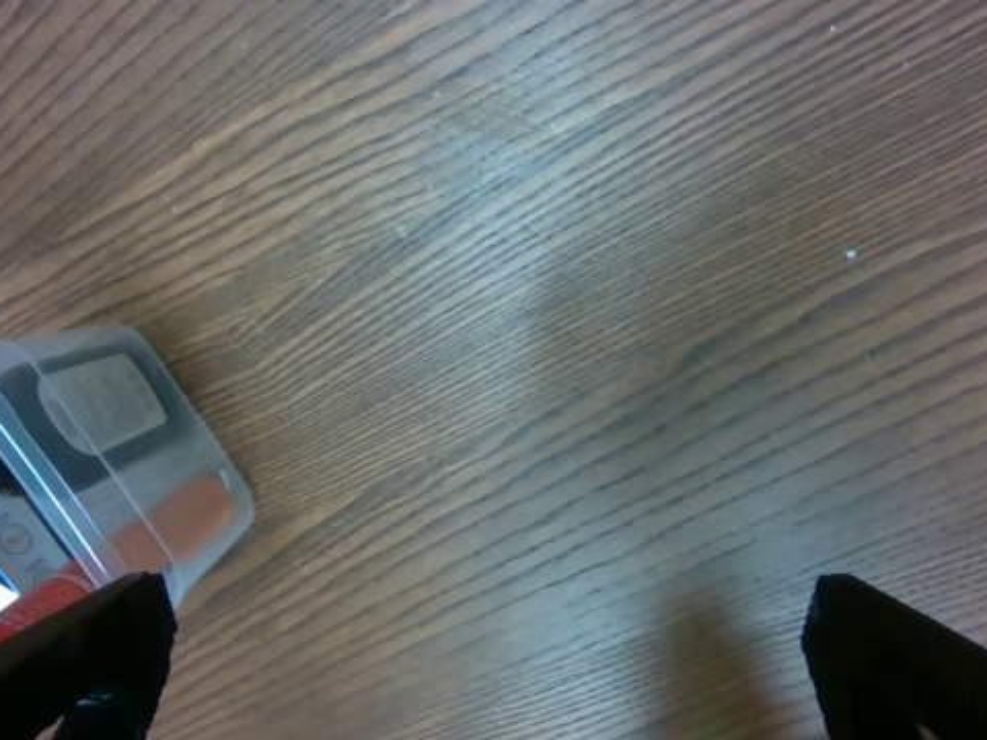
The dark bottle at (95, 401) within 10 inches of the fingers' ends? yes
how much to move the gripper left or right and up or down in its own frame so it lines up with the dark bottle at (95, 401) left by 5.8 inches, down by 1.8 inches
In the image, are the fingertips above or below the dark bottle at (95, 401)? below
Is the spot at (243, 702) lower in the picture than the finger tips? yes
